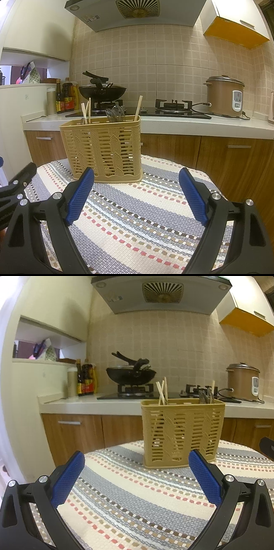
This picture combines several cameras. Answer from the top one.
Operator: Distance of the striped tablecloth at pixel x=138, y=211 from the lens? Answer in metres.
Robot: 0.213 m
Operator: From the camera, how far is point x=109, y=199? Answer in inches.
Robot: 9.5 in
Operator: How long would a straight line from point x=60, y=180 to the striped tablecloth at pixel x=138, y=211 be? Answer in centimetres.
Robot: 22.8 cm
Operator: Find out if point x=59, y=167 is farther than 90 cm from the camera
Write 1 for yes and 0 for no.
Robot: 0
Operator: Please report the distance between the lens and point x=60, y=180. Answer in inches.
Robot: 11.6 in
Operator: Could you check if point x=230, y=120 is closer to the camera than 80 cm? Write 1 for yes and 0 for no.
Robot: 1
